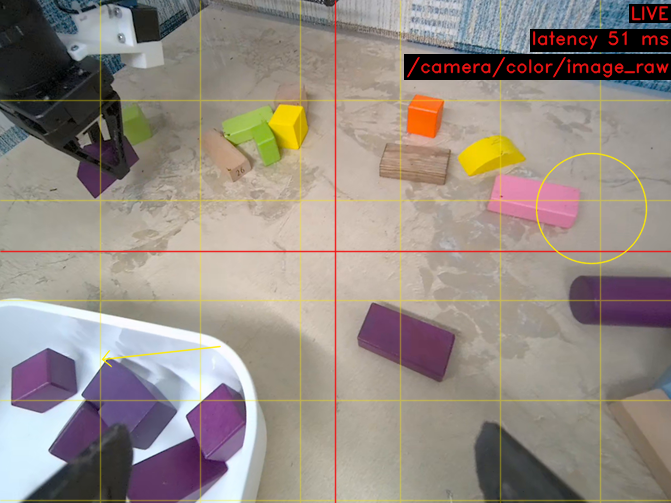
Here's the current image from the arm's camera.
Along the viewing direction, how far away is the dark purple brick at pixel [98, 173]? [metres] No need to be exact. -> 0.31 metres
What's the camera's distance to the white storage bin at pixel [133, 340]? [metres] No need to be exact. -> 0.23 metres
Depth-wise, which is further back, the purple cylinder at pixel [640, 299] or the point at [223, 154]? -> the point at [223, 154]
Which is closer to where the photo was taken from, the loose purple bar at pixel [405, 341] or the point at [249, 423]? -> the point at [249, 423]
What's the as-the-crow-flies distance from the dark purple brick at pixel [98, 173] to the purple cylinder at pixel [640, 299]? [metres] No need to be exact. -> 0.43 metres
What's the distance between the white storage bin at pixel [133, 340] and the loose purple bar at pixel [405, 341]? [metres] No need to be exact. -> 0.18 metres
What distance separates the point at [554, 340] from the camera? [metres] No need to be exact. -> 0.25 metres
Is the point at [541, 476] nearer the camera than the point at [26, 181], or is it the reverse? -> the point at [541, 476]
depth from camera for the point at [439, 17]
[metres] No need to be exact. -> 0.46 metres
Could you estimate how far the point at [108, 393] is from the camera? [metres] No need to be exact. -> 0.23 metres
